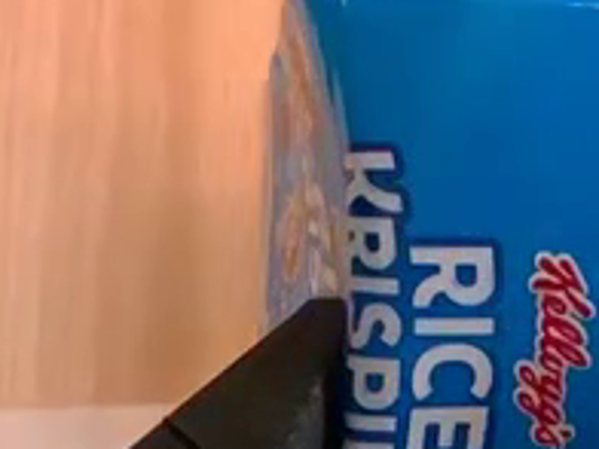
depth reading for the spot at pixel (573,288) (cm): 9
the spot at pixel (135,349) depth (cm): 23
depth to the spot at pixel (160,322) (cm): 23
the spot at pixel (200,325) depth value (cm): 23
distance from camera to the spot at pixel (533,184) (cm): 9
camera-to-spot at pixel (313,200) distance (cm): 10
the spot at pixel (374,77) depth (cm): 9
